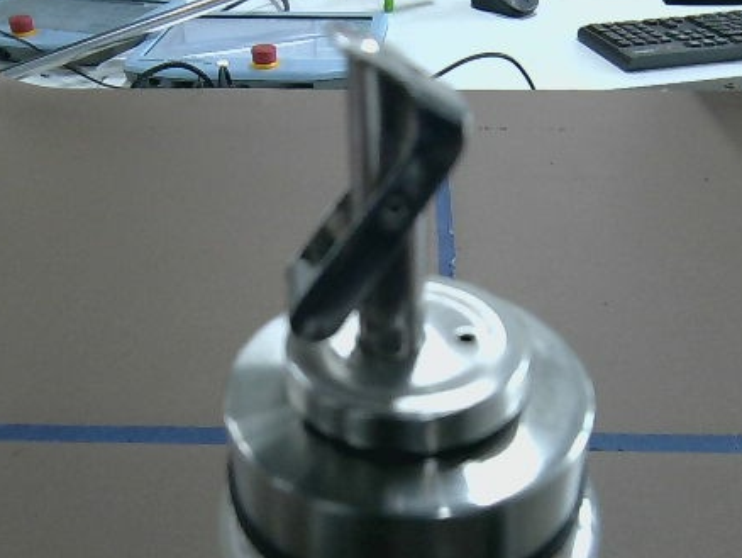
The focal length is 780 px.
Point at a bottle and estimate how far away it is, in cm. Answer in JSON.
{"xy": [412, 507], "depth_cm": 9.1}
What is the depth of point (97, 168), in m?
0.536
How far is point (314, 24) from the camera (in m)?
1.024
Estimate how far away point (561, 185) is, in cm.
51.3
